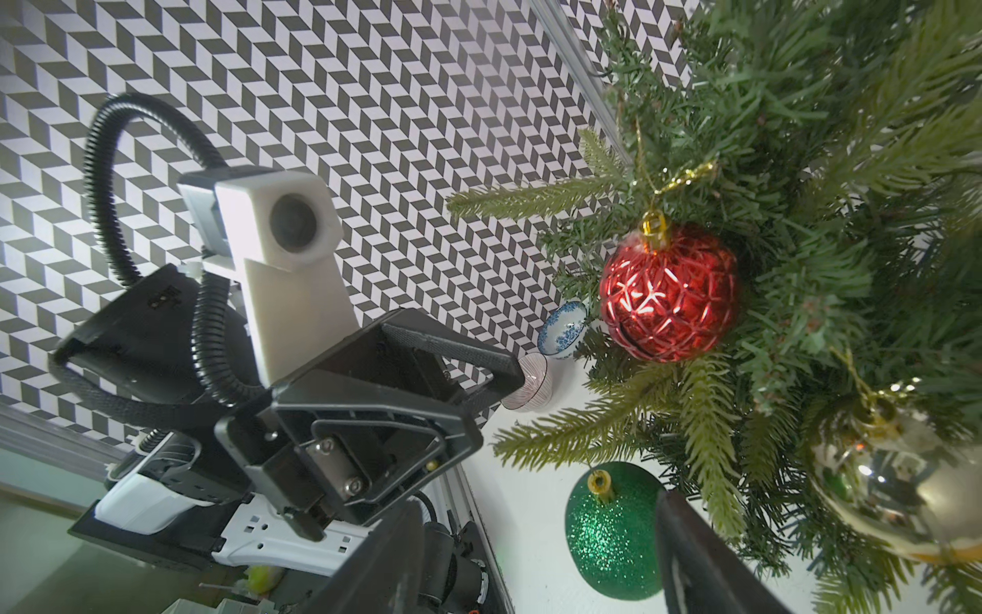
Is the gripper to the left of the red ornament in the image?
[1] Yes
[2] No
[1]
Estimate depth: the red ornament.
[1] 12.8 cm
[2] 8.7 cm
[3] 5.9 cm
[1]
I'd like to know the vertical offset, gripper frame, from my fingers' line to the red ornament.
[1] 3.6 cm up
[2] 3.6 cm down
[1]
